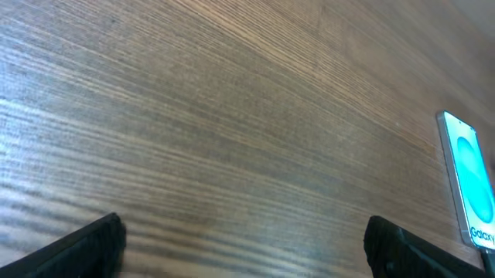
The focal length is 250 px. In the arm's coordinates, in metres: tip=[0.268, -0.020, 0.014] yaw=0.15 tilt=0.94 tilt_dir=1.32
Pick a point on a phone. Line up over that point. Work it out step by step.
Phone: at (468, 176)
Spot straight below the gripper: (214, 230)
Error right in the picture ≈ 0.278 m
Error up in the picture ≈ 0.059 m
Picture right, in the arm's axes = (cos(yaw), sin(yaw)) = (cos(0.15), sin(0.15)) = (0.989, 0.149)
Picture up, in the arm's axes = (-sin(yaw), cos(yaw)) = (-0.149, 0.989)
Move = error right × picture right + error up × picture up = 0.278 × (0.989, 0.149) + 0.059 × (-0.149, 0.989) = (0.266, 0.100) m
Target = tip + move = (0.268, -0.020) + (0.266, 0.100) = (0.534, 0.080) m
Length of the move = √(0.266² + 0.100²) = 0.284 m
Lined up before moving (within 0.02 m)? 0.284 ≥ 0.02, so no
